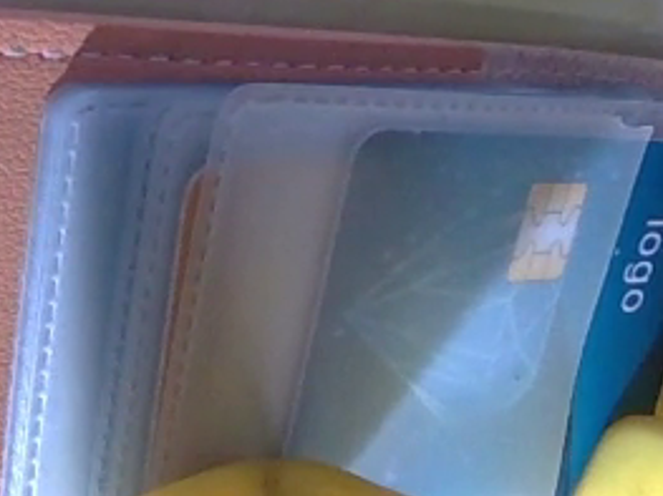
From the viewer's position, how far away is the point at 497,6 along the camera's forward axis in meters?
0.103

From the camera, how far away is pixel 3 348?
7.9 centimetres

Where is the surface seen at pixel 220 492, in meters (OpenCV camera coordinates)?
(-0.009, 0.020, 0.085)

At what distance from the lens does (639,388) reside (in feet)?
0.406

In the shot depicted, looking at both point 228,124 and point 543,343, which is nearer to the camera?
point 228,124

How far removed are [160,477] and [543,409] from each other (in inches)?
1.88

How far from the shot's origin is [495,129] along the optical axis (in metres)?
0.097

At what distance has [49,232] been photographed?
0.076 meters

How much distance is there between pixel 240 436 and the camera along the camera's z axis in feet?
0.306

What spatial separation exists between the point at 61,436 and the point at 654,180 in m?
0.069

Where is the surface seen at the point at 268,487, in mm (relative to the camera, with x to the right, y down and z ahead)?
(-5, 20, 86)

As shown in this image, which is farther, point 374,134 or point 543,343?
point 543,343

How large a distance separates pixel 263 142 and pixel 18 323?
0.025 m

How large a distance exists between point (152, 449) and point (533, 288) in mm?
45

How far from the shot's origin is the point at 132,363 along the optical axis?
0.273 feet

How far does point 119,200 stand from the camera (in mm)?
76

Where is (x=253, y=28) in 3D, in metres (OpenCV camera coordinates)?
(-0.007, -0.019, 0.084)

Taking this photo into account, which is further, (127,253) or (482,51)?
(482,51)

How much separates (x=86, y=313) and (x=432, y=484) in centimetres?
5.0

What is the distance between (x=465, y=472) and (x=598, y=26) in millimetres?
52

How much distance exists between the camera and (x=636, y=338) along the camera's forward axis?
12.0 centimetres
